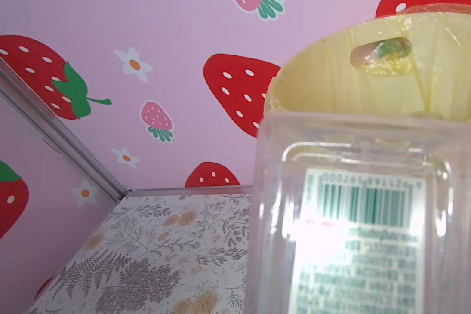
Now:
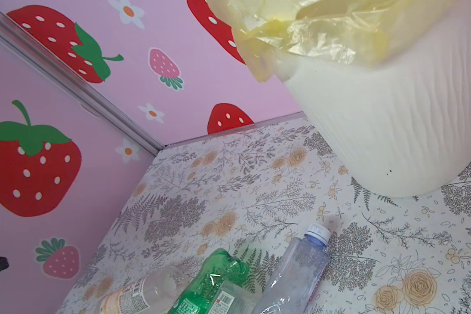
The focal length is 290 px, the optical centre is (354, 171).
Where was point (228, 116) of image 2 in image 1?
[213, 174]
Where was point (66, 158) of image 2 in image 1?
[10, 199]
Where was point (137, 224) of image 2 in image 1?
[87, 288]
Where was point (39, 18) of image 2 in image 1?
[23, 48]
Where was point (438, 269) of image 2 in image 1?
out of view
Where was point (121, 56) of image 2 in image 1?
[109, 101]
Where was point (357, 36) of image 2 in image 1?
hidden
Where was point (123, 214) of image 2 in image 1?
[68, 272]
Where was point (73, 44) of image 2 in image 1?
[55, 79]
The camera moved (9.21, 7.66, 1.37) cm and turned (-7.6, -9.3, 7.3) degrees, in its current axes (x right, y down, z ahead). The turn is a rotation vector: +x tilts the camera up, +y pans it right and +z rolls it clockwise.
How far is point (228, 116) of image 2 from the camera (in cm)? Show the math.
In image 1: (213, 174)
Lens distortion: small
With the camera's turn undone = (213, 174) rotated by (7.6, 9.3, -7.3) degrees = (266, 150)
Parallax in x = 266 - 228 = 38 px
Pixels from centre = 266 - 354 = -88 px
Depth = (focal length · move right - pixels from centre · move ahead) / parallax = (290 · 9.21 - (-88) · 1.37) / 38 = (2670.9 - (-120.56)) / 38 = 2791.46 / 38 = 73.5 cm
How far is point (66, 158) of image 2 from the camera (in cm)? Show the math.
In image 1: (10, 199)
Lens distortion: small
With the camera's turn undone = (10, 199) rotated by (7.6, 9.3, -7.3) degrees = (111, 193)
Parallax in x = 111 - 66 = 45 px
Pixels from centre = 111 - 354 = -243 px
Depth = (focal length · move right - pixels from centre · move ahead) / parallax = (290 · 9.21 - (-243) · 1.37) / 45 = (2670.9 - (-332.91)) / 45 = 3003.81 / 45 = 66.8 cm
